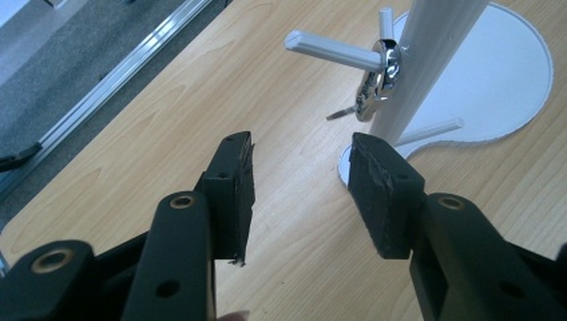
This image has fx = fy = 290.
**Question:** Along the viewing direction, how far away is the surface at [174, 167]?
1) 6.7 in
2) 13.2 in
**Answer:** 2) 13.2 in

**Question:** Find the depth of the pole at [433, 40].
1) 2.2 in
2) 3.7 in
3) 6.5 in
**Answer:** 2) 3.7 in

**Question:** Camera-to-surface at [397, 242] range?
1) 5.6 in
2) 3.3 in
**Answer:** 2) 3.3 in

**Question:** What's the camera's distance to the surface at [264, 170]?
1) 6.1 in
2) 12.5 in
3) 52.3 in
4) 25.6 in
**Answer:** 2) 12.5 in

**Question:** I want to know how far the surface at [264, 170] is from the pole at [433, 40].
1) 9.4 in
2) 14.5 in
**Answer:** 1) 9.4 in

**Question:** The surface at [260, 240] is how far from the surface at [304, 309]?
1) 3.1 in
2) 1.5 in
**Answer:** 1) 3.1 in

**Question:** Work out how far the surface at [174, 167] is from the surface at [397, 242].
1) 5.4 in
2) 11.7 in
**Answer:** 2) 11.7 in

